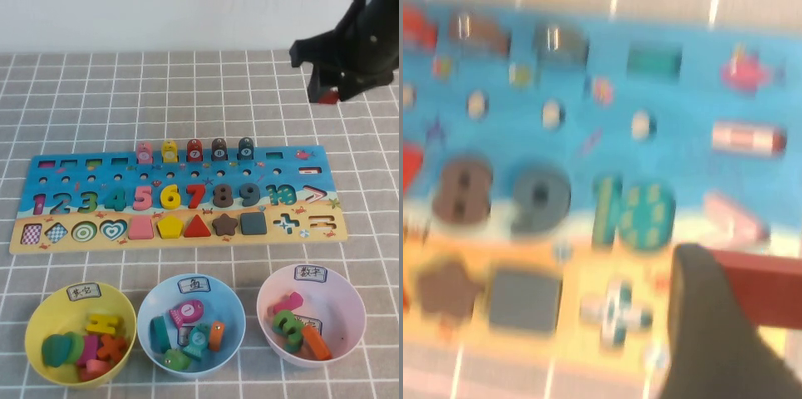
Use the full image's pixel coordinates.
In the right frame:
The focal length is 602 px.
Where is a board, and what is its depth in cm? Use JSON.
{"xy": [589, 156], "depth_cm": 30.6}
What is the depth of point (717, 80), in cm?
29.7
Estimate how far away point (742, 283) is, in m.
0.121
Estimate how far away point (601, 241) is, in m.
0.305
